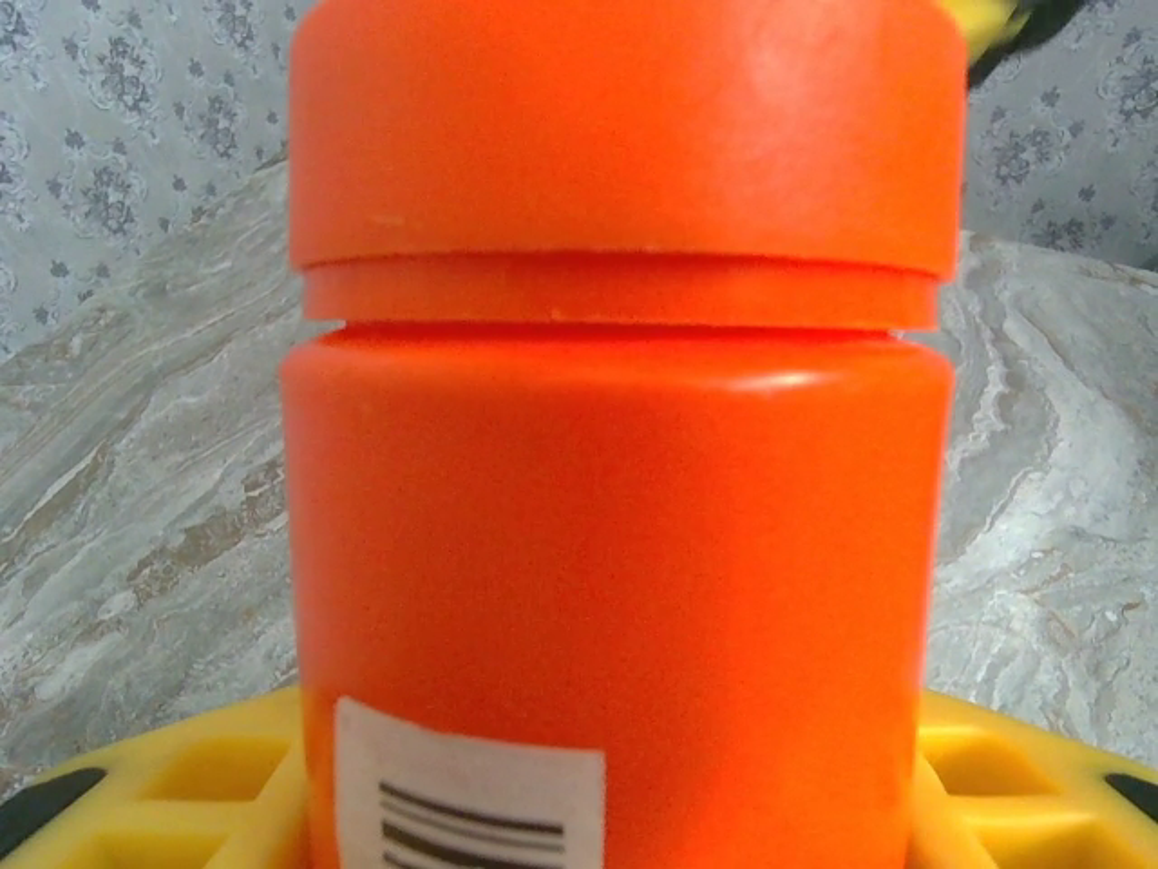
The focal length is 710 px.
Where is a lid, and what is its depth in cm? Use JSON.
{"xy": [786, 131], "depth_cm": 4.4}
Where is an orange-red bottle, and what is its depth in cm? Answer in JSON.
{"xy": [617, 426], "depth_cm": 4.4}
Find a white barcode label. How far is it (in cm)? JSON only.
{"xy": [427, 801], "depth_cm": 5.4}
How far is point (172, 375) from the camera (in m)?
0.44
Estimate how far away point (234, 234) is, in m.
0.54
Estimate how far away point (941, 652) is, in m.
0.33
